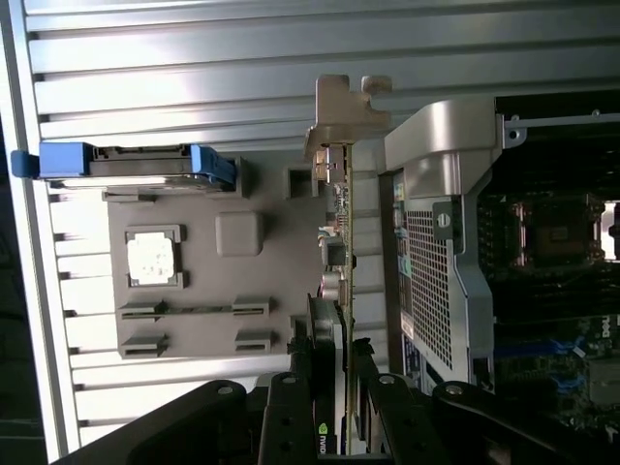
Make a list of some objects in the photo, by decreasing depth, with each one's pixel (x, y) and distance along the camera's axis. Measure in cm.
gray foam tray: [260, 294], 39.3 cm
silver computer processor: [150, 256], 37.1 cm

